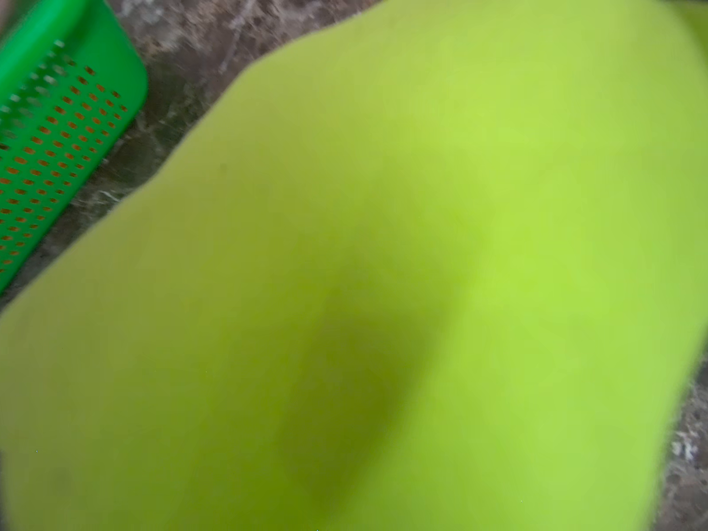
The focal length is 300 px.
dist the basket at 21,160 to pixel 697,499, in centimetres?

45.8 centimetres or so.

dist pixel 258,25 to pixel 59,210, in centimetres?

20.6 centimetres or so.

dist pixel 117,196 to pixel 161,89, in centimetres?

8.9 centimetres or so.

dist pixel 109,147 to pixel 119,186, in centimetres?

2.8 centimetres or so.

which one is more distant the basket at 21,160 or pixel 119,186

Pixel 119,186, I'd say.

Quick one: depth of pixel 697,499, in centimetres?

Approximately 18.5 centimetres.

